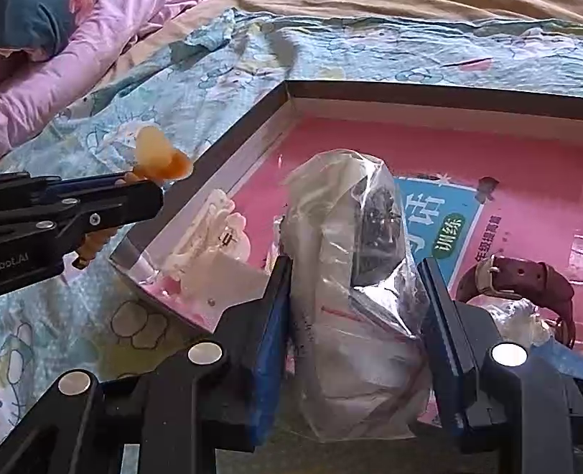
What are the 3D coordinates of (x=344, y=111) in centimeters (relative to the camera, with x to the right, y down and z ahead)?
(4.5, -10.6, 36.3)

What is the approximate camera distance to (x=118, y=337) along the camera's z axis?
0.928ft

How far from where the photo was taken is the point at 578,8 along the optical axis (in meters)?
0.383

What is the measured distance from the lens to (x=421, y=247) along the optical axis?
24.9 centimetres

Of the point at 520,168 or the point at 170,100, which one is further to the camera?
the point at 170,100

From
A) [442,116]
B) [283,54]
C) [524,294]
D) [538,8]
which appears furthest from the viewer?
[283,54]

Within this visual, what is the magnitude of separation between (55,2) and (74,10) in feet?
0.198

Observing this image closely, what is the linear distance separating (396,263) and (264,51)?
0.524 m

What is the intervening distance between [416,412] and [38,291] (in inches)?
13.56

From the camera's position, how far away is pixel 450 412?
72 mm

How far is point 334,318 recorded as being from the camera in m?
0.105

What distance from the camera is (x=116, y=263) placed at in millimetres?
287

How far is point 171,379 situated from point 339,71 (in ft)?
1.402

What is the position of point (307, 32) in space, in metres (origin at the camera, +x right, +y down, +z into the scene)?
(0.017, -0.270, 0.542)

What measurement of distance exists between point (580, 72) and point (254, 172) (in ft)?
0.982

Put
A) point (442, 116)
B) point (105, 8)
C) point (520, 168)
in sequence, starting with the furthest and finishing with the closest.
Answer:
point (105, 8)
point (442, 116)
point (520, 168)

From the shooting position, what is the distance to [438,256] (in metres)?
0.242

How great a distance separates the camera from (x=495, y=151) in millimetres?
281

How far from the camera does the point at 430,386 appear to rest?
9.9 centimetres

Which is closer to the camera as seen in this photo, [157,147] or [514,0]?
[157,147]

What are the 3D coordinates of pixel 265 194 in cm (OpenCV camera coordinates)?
(-2.0, -3.2, 33.7)

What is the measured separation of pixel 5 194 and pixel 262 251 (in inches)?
6.58
